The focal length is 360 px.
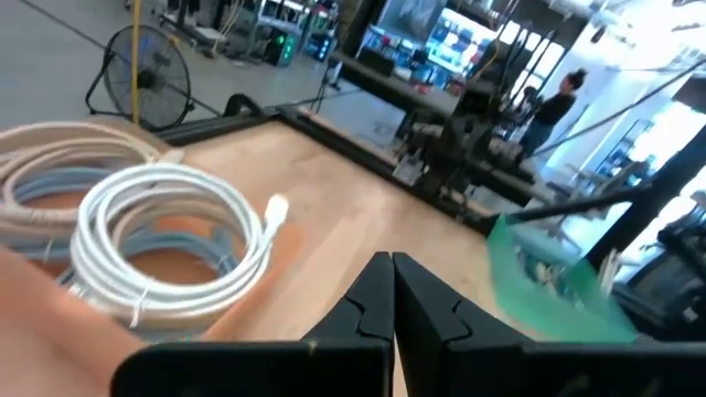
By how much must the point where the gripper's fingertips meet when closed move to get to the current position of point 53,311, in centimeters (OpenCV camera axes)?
(-19.1, 4.6, 10.1)

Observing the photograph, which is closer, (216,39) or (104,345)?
(104,345)

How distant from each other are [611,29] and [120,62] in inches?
193.87

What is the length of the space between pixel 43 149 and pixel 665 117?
5.192 meters

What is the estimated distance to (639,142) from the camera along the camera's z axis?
4005mm

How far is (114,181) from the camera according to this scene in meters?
0.266

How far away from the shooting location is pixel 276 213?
0.331 m

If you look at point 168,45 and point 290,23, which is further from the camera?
point 290,23

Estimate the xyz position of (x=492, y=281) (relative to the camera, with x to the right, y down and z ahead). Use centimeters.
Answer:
(22.3, 13.0, 58.1)

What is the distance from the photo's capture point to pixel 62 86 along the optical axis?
2.149 metres

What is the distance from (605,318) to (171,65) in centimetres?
227.3

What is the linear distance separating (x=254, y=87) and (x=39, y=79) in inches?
75.80

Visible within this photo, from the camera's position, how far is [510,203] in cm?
105.5

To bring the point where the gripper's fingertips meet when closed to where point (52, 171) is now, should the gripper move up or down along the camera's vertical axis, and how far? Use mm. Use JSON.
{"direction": "up", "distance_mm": 45}

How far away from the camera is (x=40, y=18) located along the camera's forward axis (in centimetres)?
280.5

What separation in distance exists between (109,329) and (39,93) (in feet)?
8.222

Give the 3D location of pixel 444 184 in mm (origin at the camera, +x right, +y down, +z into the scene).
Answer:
(192, -37, 778)

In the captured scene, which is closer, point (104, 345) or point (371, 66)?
point (104, 345)

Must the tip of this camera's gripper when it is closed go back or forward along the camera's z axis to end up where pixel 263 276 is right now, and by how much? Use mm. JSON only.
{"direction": "forward", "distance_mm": 178}

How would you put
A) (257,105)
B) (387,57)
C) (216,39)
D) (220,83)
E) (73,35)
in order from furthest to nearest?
(216,39), (220,83), (73,35), (387,57), (257,105)

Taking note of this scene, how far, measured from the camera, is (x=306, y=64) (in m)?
5.409

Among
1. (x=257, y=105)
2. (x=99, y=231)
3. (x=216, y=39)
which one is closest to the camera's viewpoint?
(x=99, y=231)

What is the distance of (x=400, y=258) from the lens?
0.327ft

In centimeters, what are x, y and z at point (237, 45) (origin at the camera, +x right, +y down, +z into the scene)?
(-156.9, -207.5, 471.8)

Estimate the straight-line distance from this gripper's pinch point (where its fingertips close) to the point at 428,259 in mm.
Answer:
462

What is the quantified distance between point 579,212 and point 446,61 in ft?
11.890

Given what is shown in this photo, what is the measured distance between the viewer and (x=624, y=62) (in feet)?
13.535
